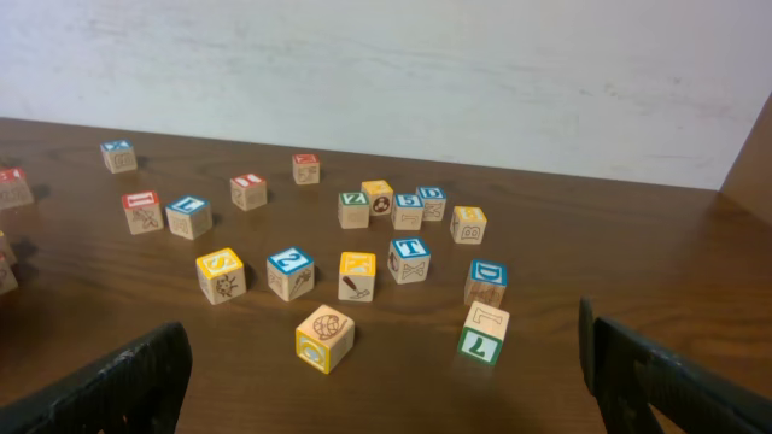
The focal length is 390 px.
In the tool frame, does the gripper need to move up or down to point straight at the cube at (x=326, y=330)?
It's down in the gripper's frame.
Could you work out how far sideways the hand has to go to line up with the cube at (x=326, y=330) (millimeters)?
About 40 mm left, I think.
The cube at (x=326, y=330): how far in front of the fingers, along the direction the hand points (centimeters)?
Approximately 14.1 cm.
